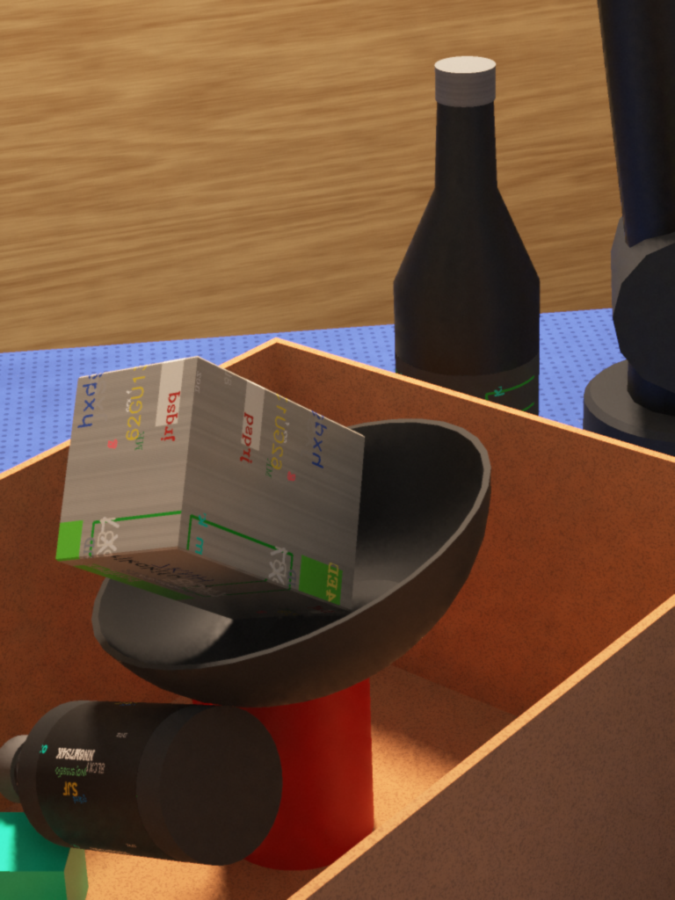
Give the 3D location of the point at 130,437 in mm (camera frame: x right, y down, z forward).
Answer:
(-81, -5, 793)

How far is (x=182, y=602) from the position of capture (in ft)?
2.806

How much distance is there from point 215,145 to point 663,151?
2.188 meters

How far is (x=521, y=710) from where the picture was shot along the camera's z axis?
1006 millimetres

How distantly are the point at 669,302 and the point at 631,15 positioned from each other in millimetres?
169

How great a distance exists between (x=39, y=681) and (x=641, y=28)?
50.2 cm

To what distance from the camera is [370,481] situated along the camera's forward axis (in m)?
0.898

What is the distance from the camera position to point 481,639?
1.006 metres

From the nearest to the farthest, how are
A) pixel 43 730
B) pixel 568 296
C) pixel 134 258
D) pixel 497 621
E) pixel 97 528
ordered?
pixel 97 528 < pixel 43 730 < pixel 497 621 < pixel 134 258 < pixel 568 296

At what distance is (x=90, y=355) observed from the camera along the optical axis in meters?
1.442

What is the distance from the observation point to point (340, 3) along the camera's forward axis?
10.717 feet

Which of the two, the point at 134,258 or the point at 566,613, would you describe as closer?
the point at 566,613

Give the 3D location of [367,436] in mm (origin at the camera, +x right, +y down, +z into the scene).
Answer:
(13, -6, 896)

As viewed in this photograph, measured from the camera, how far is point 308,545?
82.6 cm

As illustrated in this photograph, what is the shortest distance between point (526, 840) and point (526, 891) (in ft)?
0.078

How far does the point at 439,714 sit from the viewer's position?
1013 millimetres

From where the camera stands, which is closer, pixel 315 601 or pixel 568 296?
pixel 315 601
